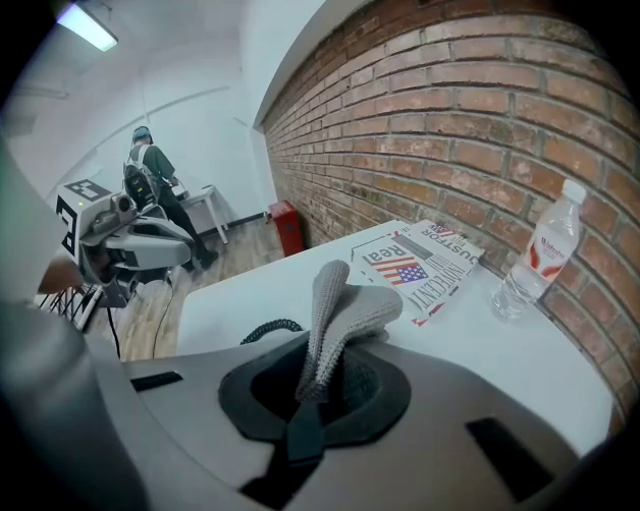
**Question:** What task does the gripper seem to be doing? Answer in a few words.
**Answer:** Holding a grey knitted item

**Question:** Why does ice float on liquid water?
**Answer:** Ice floats because water expands as it freezes, making it less dense than liquid water.

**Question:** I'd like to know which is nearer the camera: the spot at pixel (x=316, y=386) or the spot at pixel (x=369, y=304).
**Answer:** the spot at pixel (x=316, y=386)

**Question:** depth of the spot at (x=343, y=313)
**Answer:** 0.099 metres

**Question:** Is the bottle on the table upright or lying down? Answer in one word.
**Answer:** Upright

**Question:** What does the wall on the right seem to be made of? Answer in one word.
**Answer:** Brick

